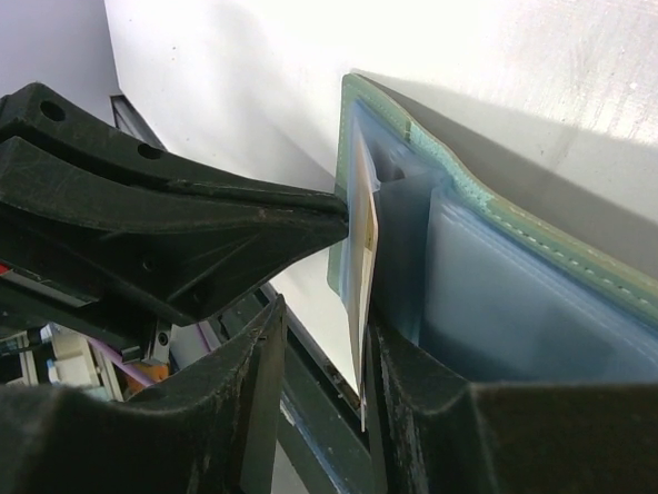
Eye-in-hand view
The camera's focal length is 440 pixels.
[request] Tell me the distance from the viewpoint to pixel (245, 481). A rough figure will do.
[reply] 8 cm.
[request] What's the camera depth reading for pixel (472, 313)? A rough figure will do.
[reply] 11 cm.
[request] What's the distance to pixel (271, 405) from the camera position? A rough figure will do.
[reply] 11 cm.
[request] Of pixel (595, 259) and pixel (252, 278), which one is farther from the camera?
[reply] Pixel (252, 278).
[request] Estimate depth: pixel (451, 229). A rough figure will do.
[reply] 11 cm.
